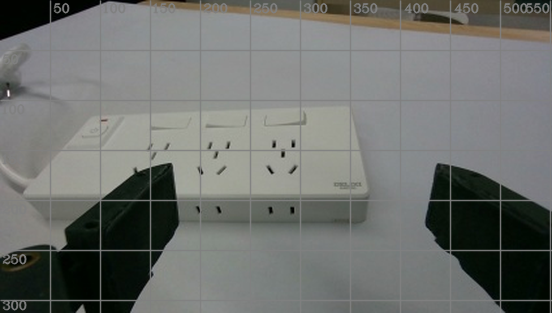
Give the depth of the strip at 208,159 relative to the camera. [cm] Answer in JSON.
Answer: {"answer_cm": 18.3}
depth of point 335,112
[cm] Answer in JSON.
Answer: {"answer_cm": 20.6}
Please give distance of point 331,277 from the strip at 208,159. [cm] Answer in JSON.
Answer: {"answer_cm": 10.1}
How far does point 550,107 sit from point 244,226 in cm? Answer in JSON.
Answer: {"answer_cm": 25.7}
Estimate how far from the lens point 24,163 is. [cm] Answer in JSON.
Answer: {"answer_cm": 23.6}
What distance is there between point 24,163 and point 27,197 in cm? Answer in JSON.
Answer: {"answer_cm": 8.5}
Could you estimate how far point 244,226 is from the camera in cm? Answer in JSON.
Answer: {"answer_cm": 17.2}
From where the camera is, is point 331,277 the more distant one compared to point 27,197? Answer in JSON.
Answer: {"answer": false}
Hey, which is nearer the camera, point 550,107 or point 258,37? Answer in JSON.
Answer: {"answer": "point 550,107"}
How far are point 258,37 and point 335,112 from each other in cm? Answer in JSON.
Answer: {"answer_cm": 23.7}
